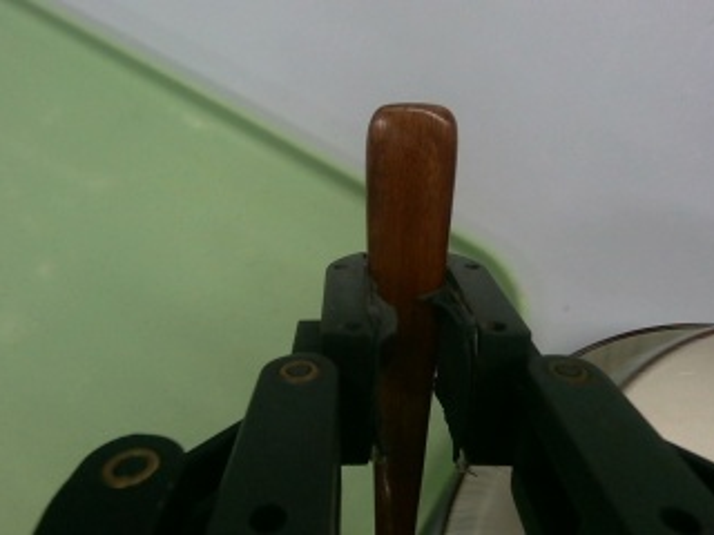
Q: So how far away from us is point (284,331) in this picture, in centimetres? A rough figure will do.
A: 21 centimetres
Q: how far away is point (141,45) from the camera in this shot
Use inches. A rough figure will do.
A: 10 inches
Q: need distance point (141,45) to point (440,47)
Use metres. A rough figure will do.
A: 0.15 metres
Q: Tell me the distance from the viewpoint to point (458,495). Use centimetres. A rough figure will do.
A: 16 centimetres
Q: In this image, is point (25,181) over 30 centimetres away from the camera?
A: no
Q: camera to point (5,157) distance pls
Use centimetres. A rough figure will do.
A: 25 centimetres
